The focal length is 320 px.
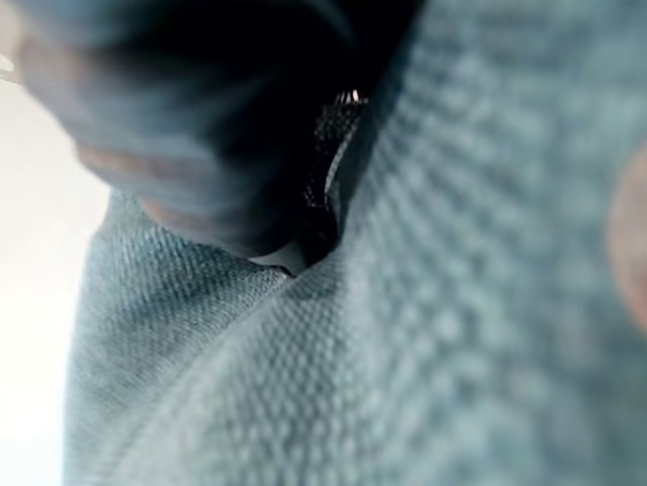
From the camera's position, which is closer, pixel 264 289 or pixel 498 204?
pixel 498 204

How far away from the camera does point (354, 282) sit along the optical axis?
6.7 cm

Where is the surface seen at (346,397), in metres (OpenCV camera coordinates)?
(0.007, 0.025, 0.057)

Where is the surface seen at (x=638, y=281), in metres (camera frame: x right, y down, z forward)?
(0.042, 0.003, 0.041)

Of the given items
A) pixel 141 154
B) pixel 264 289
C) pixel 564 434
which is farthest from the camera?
pixel 264 289

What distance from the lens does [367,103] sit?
7.1 centimetres

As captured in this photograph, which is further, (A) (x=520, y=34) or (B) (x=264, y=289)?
(B) (x=264, y=289)

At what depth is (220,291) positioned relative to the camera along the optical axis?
90mm

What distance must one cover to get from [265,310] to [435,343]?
4.2 centimetres

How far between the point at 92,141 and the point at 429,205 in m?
0.065

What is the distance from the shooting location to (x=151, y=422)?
0.285 ft

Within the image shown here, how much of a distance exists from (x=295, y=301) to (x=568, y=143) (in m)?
0.056

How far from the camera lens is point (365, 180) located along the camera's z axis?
68 millimetres

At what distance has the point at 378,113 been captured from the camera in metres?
0.065

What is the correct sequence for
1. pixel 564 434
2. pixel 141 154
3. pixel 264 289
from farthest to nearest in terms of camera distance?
pixel 264 289 > pixel 141 154 > pixel 564 434

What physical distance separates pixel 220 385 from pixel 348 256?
0.041m

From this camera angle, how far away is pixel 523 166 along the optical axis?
5.0 cm

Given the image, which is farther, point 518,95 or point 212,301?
point 212,301

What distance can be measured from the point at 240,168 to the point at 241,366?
0.043 meters

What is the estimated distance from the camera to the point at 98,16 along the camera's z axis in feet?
0.142

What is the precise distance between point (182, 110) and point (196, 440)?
2.55 inches

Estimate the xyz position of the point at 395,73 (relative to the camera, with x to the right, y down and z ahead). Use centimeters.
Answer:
(1.6, -3.5, 6.0)

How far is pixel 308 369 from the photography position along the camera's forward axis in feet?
0.205
